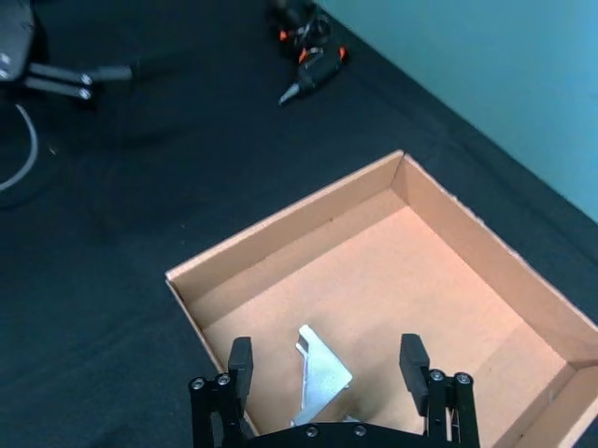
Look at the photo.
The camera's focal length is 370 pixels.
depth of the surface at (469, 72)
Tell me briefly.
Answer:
363 mm from the camera.
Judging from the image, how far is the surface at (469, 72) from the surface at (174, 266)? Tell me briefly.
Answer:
About 332 mm apart.
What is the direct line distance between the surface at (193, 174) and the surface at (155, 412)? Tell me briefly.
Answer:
Somewhere around 183 mm.
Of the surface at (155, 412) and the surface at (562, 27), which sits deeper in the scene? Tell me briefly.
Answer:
Probably the surface at (562, 27).
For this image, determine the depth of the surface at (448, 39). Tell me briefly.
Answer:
About 367 mm from the camera.
